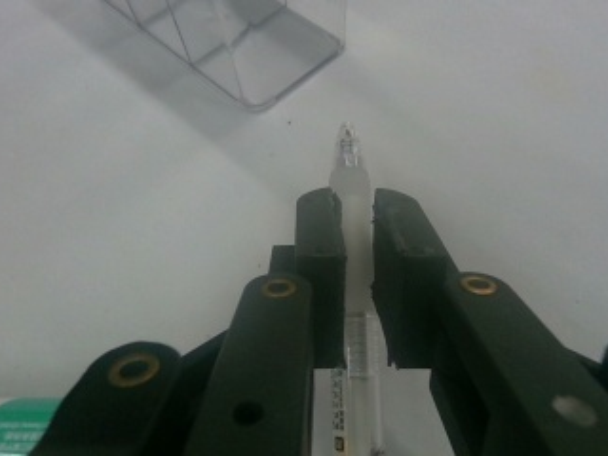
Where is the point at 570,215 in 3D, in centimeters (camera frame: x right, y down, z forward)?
(9.7, -0.4, 14.4)

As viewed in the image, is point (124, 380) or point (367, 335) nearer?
point (124, 380)

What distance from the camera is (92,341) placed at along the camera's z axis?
135 mm

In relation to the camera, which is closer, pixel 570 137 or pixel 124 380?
pixel 124 380

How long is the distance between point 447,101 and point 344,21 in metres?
0.061

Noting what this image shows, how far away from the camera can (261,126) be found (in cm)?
17.2

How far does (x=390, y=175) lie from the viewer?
15.7 centimetres

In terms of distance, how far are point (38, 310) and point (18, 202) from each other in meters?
0.047

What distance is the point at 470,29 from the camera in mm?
193

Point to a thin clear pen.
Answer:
[354, 204]

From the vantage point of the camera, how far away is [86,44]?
20.2 cm

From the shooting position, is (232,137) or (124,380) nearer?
(124,380)

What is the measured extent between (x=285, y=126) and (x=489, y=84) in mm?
91

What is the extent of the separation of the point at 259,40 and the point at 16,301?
144 millimetres

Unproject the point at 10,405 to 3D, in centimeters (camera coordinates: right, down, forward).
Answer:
(-7.4, 4.5, 10.8)

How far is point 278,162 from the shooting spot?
0.163 metres

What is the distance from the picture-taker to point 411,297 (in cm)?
7.7

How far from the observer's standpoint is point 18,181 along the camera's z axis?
0.546 feet
